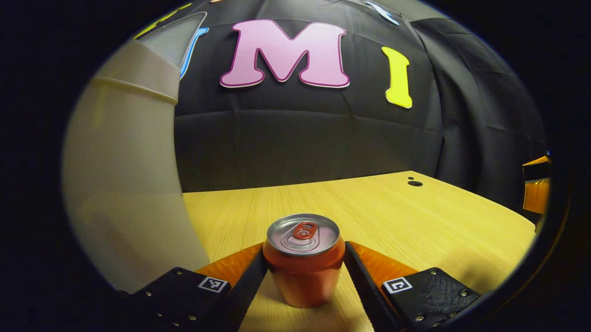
How far back from the lens is pixel (x=196, y=203)?
A. 198 millimetres B. 391 millimetres
B
Check whether the distance from the camera to pixel (x=196, y=178) is below 900 millimetres.
A. No B. Yes
B
Give me the depth of pixel (x=242, y=268).
A. 163 millimetres B. 89 millimetres
B
Pixel (x=400, y=122) closer than 200 millimetres to the lens?
A. No B. Yes
A
whats closer to the camera pixel (x=227, y=236) or pixel (x=174, y=136)
A. pixel (x=227, y=236) B. pixel (x=174, y=136)
A
the depth at pixel (x=374, y=246)?
A. 208 millimetres B. 439 millimetres C. 302 millimetres
A
